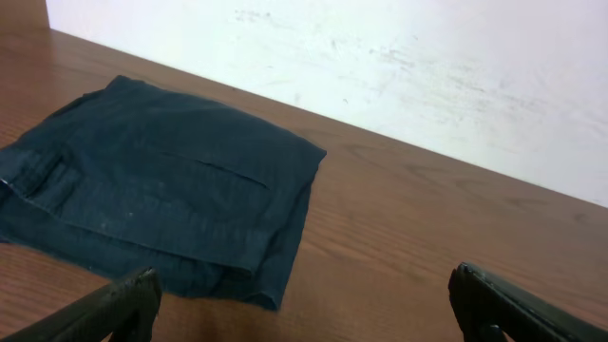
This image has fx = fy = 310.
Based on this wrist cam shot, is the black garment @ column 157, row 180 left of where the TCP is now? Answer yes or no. yes
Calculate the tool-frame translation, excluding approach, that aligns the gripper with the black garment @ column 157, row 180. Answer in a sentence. The sideways and vertical offset from the gripper's axis to the black garment @ column 157, row 180 is 5.1 in to the left and 2.1 in down.
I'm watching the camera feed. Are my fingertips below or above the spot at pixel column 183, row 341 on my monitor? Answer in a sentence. The fingertips appear above the spot at pixel column 183, row 341 in the camera image.
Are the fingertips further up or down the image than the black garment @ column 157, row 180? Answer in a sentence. The fingertips are further down in the image.
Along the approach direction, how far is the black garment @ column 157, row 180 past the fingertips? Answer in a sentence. For the fingertips to be even with the black garment @ column 157, row 180, the arm must advance 6.6 in.
